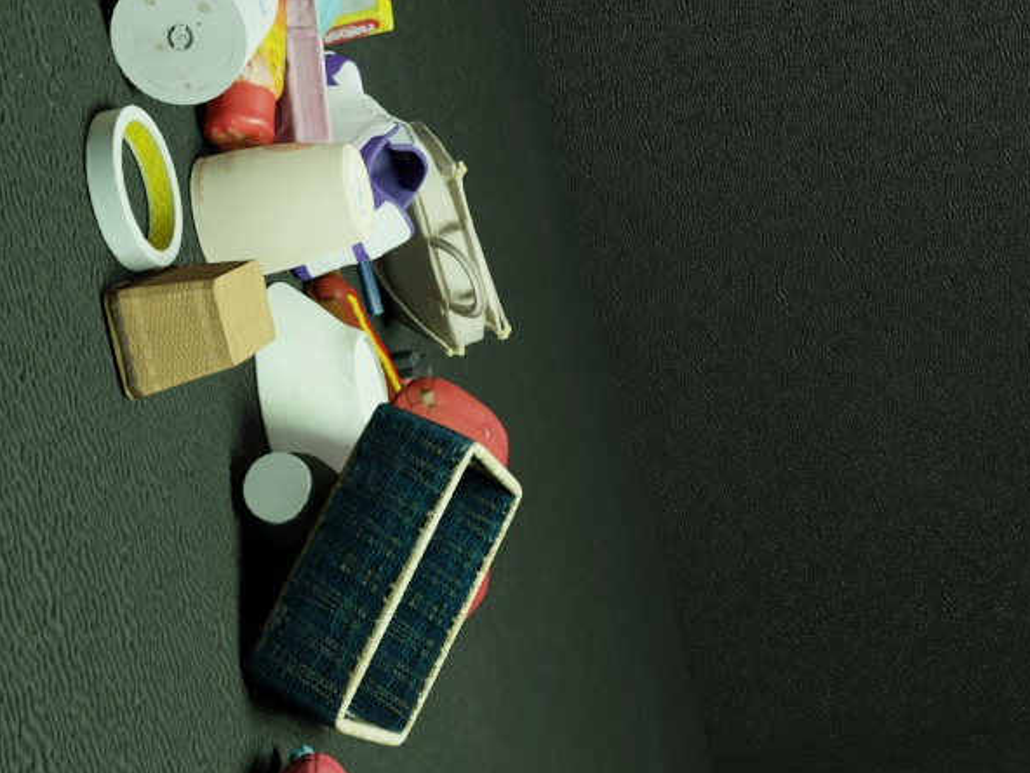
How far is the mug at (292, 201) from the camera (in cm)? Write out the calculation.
Opposite edges: (190, 205), (373, 205)
True size ≈ 12.2 cm
Size in the image = 373 - 190 = 183 px
Focal length ≈ 1600 px
Distance from the camera = focal length * true size / size in the image = 1600 * 12.2 / 183 = 106.7 cm
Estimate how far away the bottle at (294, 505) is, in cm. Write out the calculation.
Opposite edges: (314, 456), (268, 542)
True size ≈ 6.2 cm
Size in the image = sqrt((314 - 268)^2 + (542 - 456)^2) = 98 px
Distance from the camera = focal length * true size / size in the image = 1600 * 6.2 / 98 = 101.2 cm
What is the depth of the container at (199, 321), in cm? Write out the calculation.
Opposite edges: (111, 343), (268, 299)
True size ≈ 9.2 cm
Size in the image = sqrt((268 - 111)^2 + (343 - 299)^2) = 163 px
Distance from the camera = focal length * true size / size in the image = 1600 * 9.2 / 163 = 90.3 cm
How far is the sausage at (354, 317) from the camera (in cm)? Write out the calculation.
Opposite edges: (316, 278), (402, 385)
True size ≈ 11.0 cm
Size in the image = sqrt((402 - 316)^2 + (385 - 278)^2) = 137 px
Distance from the camera = focal length * true size / size in the image = 1600 * 11.0 / 137 = 128.5 cm
